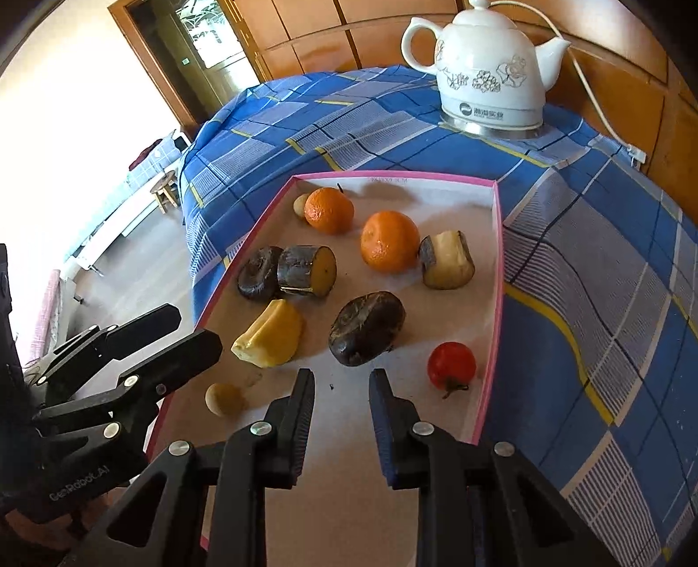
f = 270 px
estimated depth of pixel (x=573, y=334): 5 in
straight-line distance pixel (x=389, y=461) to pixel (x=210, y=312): 7 in
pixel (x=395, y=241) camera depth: 6 in
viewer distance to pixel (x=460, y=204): 8 in
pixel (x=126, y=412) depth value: 3 in
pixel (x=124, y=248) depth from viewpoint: 66 in
